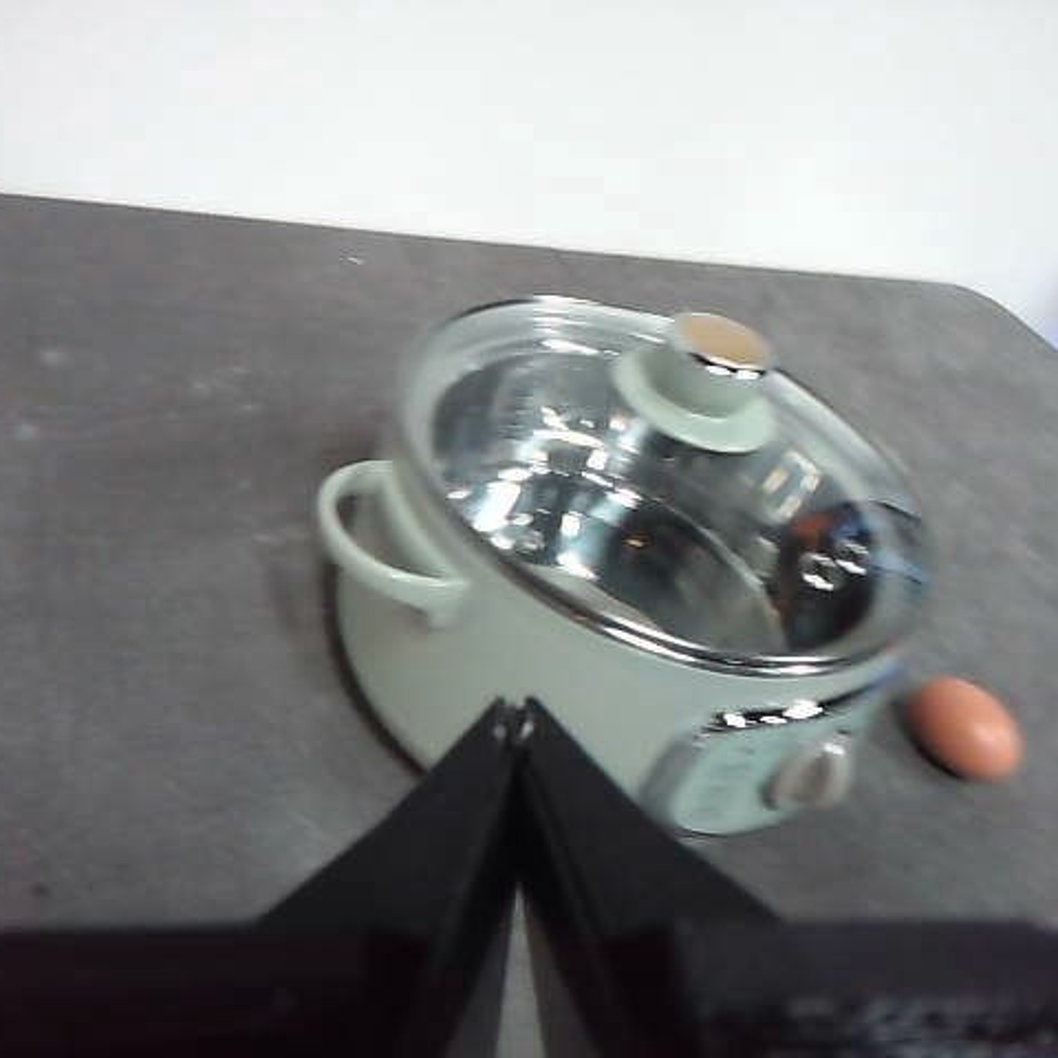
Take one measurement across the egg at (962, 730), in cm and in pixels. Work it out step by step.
Actual span: about 4.8 cm
Edges: (930, 763), (996, 697)
Span in pixels = sqrt((996 - 930)^2 + (763 - 697)^2) = 93 px
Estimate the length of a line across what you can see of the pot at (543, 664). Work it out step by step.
Actual span: about 23.1 cm
Edges: (327, 477), (911, 630)
Span in pixels = sqrt((911 - 327)^2 + (630 - 477)^2) = 604 px
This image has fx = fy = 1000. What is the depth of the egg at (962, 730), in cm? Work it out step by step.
Distance from the camera = focal length * actual span / span in pixels = 1000 * 4.8 / 93 = 51.6 cm
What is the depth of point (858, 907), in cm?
44.9
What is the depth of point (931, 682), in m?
0.540
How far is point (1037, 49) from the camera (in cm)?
95.4
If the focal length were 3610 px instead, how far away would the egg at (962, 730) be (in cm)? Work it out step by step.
Distance from the camera = focal length * actual span / span in pixels = 3610 * 4.8 / 93 = 186.3 cm
